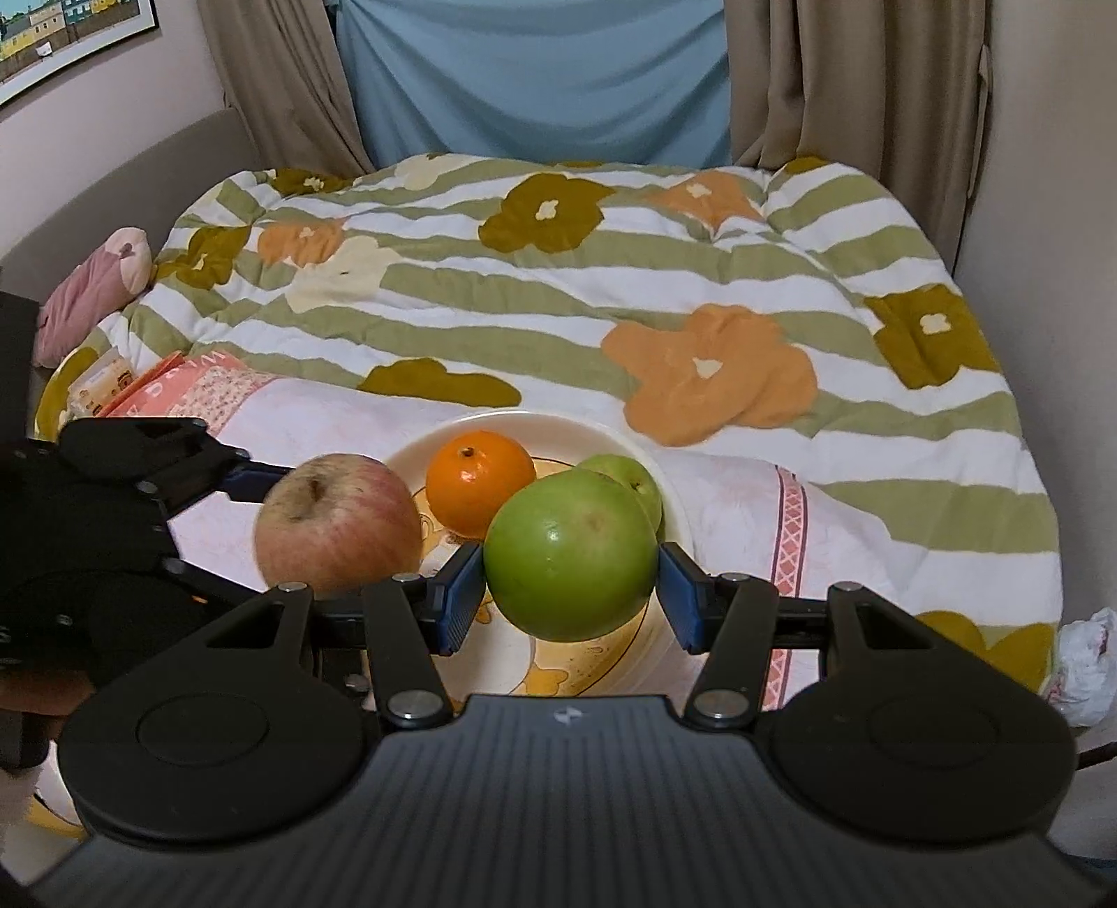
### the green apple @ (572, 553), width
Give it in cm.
roughly 4.5 cm

